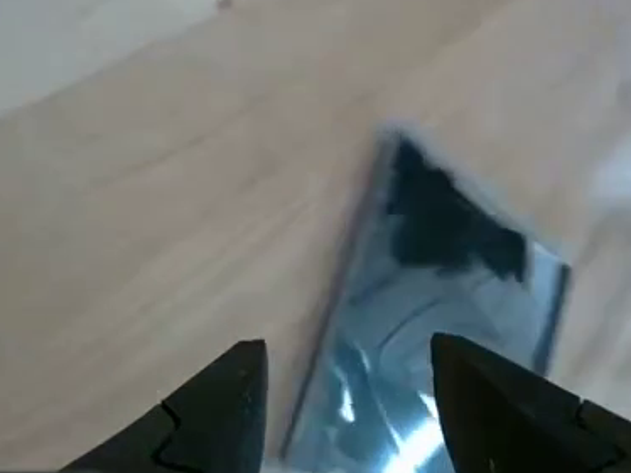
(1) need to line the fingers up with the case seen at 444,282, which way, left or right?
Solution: right
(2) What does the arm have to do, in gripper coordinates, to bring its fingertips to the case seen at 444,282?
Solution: 1.9 inches to the right, 1.2 inches down and 4.1 inches forward
